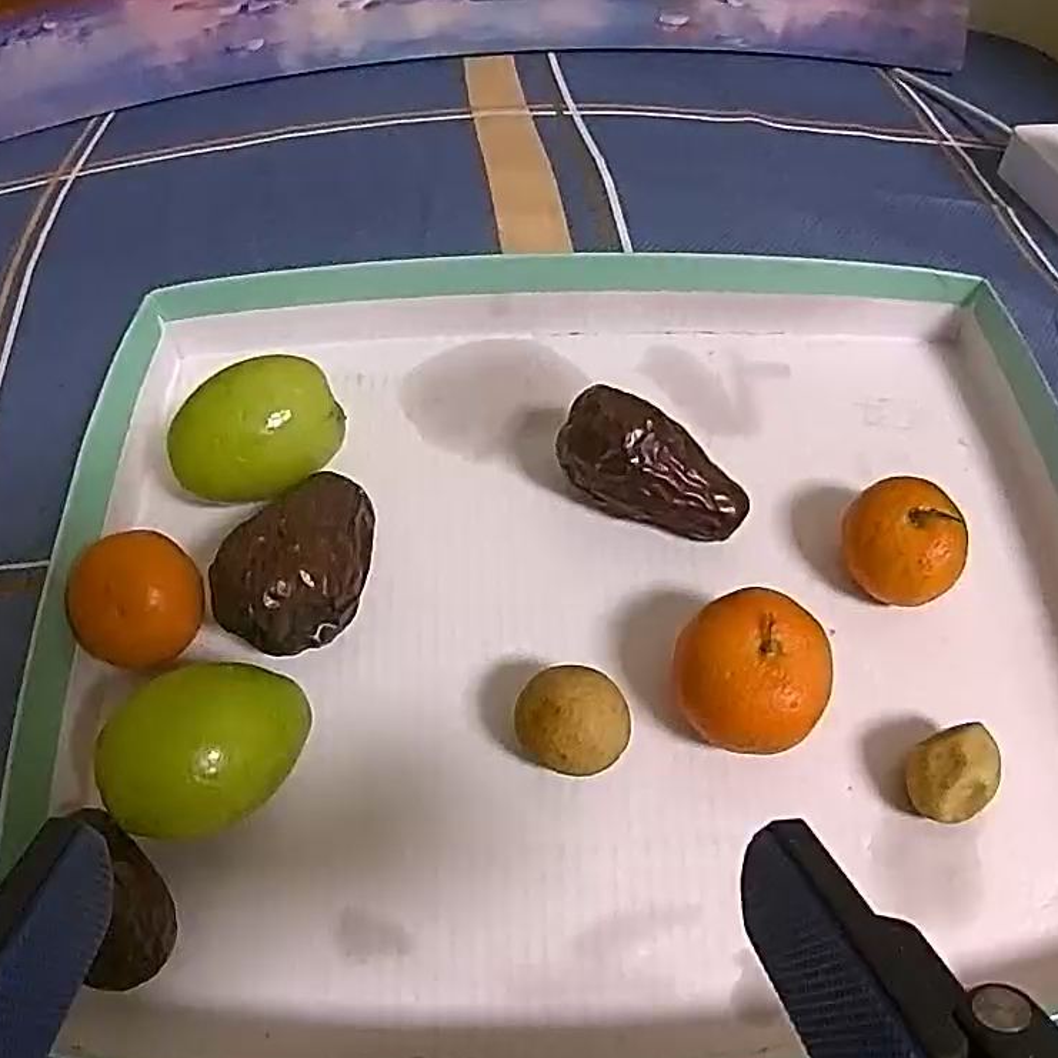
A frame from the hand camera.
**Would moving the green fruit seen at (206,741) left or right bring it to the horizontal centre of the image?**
Right

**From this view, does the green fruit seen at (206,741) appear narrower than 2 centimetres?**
No

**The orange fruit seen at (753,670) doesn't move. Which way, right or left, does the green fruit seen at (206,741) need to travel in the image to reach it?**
Right

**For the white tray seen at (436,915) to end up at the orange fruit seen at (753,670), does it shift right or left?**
Right

